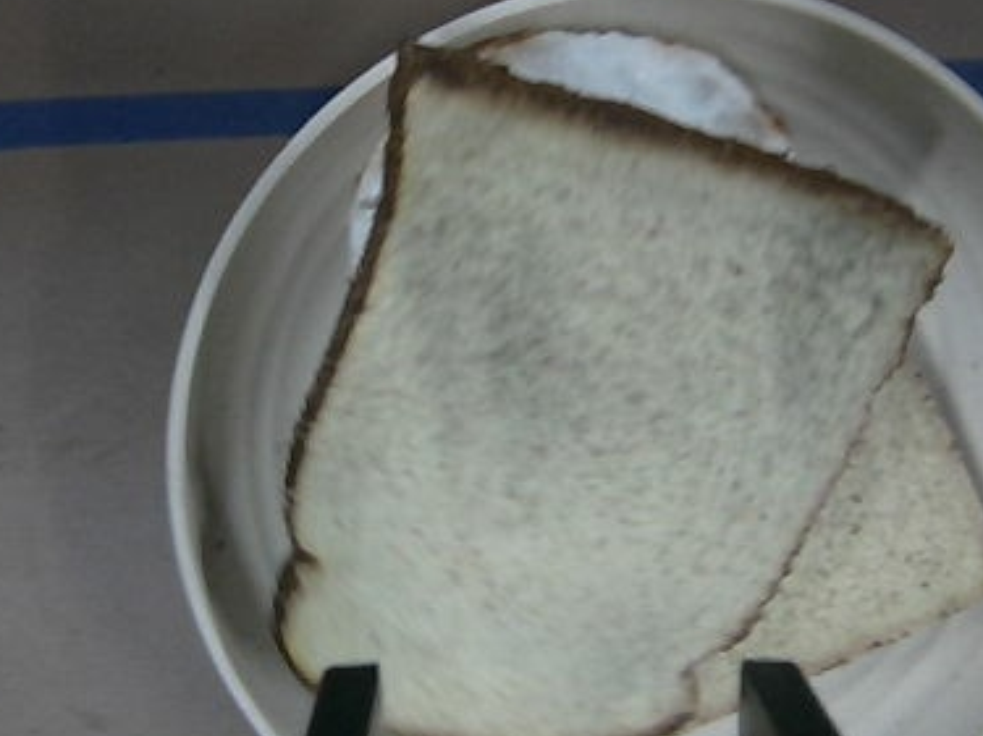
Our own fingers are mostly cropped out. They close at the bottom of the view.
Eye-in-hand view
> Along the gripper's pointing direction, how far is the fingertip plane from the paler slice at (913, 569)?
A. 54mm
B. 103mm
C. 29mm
B
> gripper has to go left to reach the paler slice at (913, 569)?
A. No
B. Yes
A
